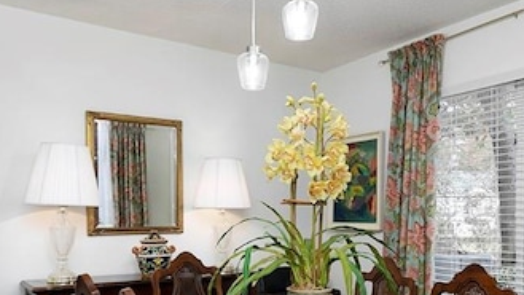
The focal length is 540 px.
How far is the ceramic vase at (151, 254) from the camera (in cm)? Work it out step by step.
Opposite edges: (139, 272), (172, 244)
True size ~ 27.8 cm
Size in the image = sqrt((172 - 139)**2 + (272 - 244)**2) = 43 px
Depth = focal length * true size / size in the image = 540 * 27.8 / 43 = 349.1 cm
